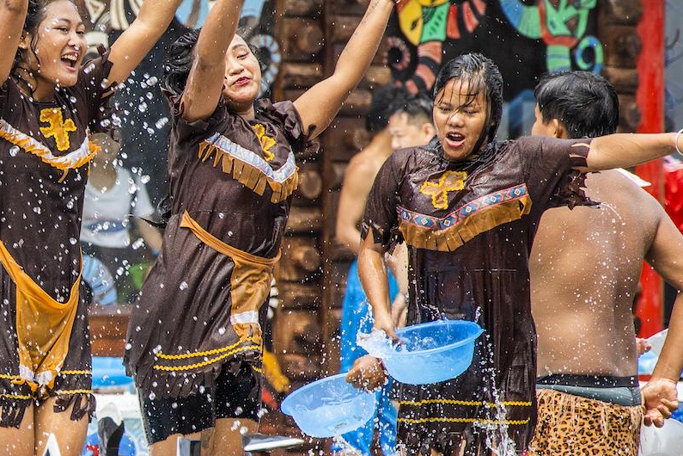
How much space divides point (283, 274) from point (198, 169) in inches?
392

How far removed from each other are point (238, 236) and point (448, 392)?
0.74 meters

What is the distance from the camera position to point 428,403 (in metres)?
9.72

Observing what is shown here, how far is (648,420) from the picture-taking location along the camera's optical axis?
10.5 meters

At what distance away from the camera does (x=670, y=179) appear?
18.7 m

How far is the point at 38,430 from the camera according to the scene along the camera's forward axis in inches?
361

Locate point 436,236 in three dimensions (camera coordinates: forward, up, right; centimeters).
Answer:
(980, -2, 27)

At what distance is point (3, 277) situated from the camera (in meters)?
9.18

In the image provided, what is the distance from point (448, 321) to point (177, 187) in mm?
897

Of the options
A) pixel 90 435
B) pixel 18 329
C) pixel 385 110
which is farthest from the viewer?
pixel 385 110

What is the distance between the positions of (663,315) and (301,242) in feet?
11.2

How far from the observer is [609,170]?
10616 millimetres

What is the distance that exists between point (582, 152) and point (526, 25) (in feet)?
36.9

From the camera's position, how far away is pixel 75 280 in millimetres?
9369

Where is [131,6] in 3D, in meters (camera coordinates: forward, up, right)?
(19.11, 1.24, -1.17)

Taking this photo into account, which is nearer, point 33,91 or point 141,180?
point 33,91

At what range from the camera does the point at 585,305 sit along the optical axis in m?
10.4

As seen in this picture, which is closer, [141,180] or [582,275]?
[582,275]

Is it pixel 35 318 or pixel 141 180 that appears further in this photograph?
pixel 141 180

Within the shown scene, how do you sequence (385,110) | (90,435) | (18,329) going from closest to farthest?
(18,329), (90,435), (385,110)

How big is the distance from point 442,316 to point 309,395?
1.76 feet

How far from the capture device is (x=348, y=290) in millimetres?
17228

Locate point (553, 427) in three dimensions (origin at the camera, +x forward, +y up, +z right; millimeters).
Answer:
(10375, -601, 641)
